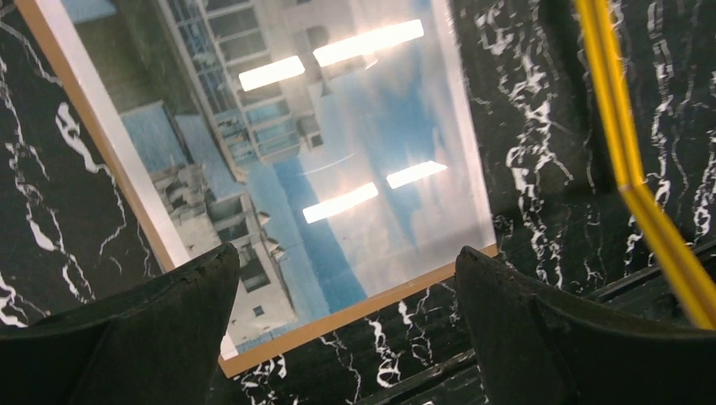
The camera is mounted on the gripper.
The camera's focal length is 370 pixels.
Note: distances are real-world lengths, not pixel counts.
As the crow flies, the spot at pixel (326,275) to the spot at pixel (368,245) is 0.050 m.
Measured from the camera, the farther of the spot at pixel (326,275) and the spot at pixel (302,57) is the spot at pixel (326,275).
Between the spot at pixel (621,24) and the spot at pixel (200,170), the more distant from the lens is the spot at pixel (621,24).
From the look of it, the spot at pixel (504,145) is 0.368 m from the camera.
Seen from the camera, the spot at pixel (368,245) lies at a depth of 0.352 m.
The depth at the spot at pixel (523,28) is 0.342 m.
